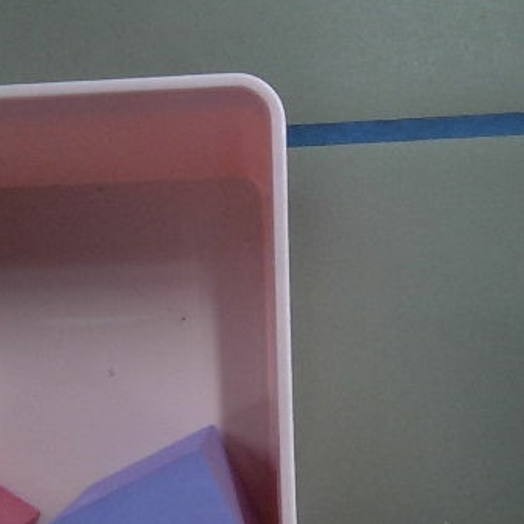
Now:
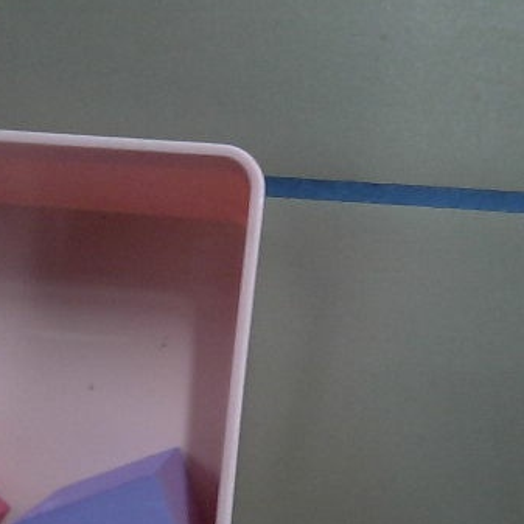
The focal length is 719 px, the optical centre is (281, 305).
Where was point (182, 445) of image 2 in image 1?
[217, 422]
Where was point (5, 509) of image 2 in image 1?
[35, 514]
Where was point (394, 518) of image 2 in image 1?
[450, 471]
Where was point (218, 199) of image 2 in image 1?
[227, 149]
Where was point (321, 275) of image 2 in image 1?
[342, 224]
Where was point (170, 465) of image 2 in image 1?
[209, 442]
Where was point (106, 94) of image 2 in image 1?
[88, 57]
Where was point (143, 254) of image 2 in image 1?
[150, 224]
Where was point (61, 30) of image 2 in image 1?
out of view
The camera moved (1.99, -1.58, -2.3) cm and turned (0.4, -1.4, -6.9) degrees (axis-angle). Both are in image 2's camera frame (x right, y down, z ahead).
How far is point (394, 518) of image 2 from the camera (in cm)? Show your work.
Match in image 1: (450, 471)
Lens distortion: small
Corrected for the turn = (450, 471) rotated by (-0.4, 1.4, 6.9) degrees = (447, 498)
Shift in x = 447 - 394 = 53 px
Pixels from centre = 447 - 281 = 166 px
Depth = (focal length × move right - pixels from centre × move ahead) / shift = (719 × 1.99 - 166 × (-2.3)) / 53 = (1430.81 - (-381.8)) / 53 = 1812.61 / 53 = 34.2 cm
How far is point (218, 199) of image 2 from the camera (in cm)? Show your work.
Match in image 1: (227, 149)
Lens distortion: small
Corrected for the turn = (227, 149) rotated by (-0.4, 1.4, 6.9) degrees = (263, 150)
Shift in y = 150 - 199 = -49 px
Pixels from centre = 150 - 305 = -155 px
Depth = (focal length × move down - pixels from centre × move ahead) / shift = (719 × (-1.58) - (-155) × (-2.3)) / (-49) = (-1136.02 - 356.5) / (-49) = -1492.52 / (-49) = 30.5 cm
